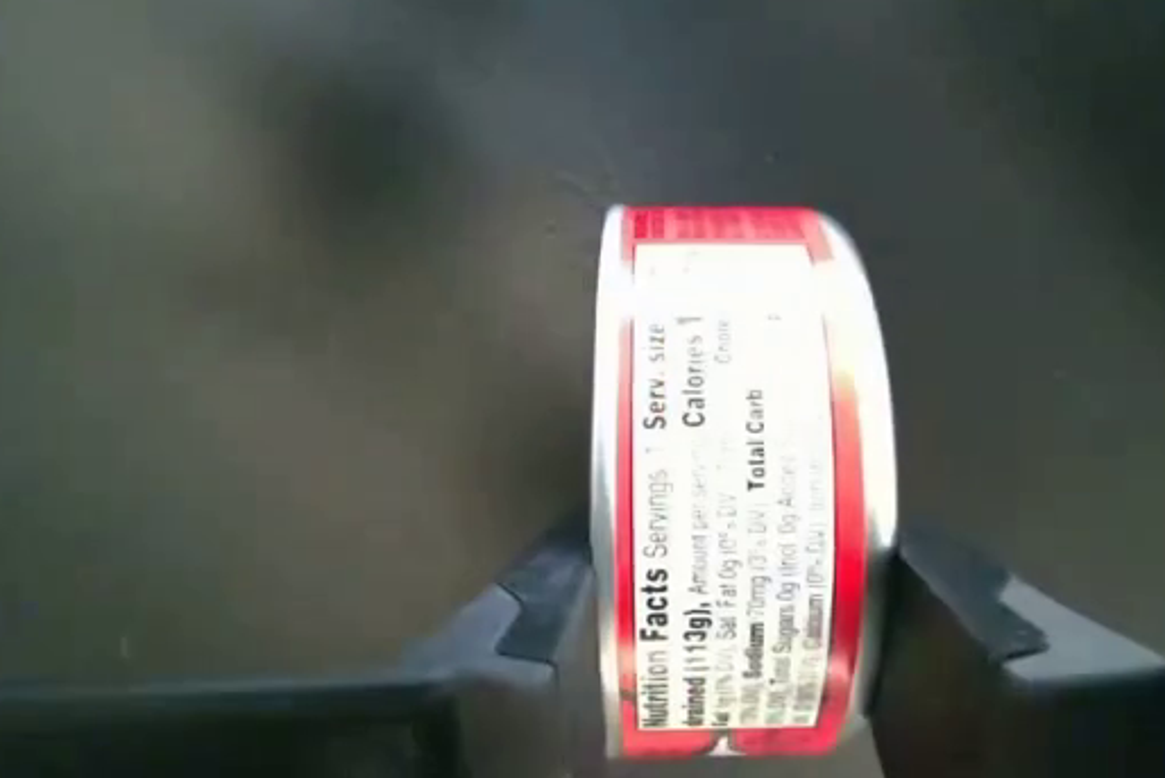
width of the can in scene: 3.5cm
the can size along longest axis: 7.2cm
